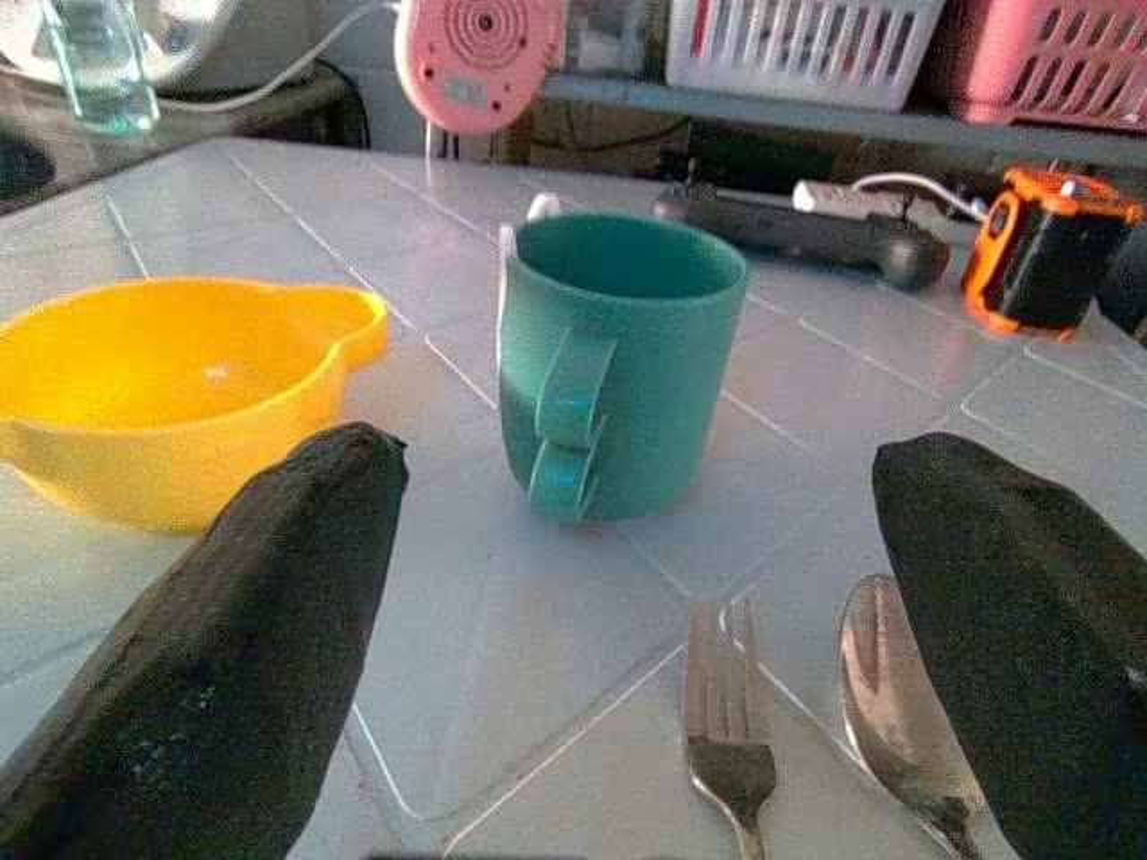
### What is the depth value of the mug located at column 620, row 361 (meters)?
0.198 meters

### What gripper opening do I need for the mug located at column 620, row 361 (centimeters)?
7.0 centimeters

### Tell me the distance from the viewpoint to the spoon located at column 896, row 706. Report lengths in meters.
0.180 meters

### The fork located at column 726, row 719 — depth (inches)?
7.2 inches

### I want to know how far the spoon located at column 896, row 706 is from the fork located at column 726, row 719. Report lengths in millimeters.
42 millimeters

